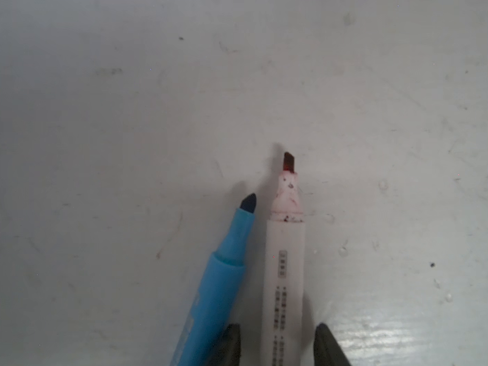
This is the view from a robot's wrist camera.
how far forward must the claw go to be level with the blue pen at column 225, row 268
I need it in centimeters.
0.6 centimeters.
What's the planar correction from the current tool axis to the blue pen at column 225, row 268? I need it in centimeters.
Left by 1.9 centimeters / up by 2.8 centimeters.
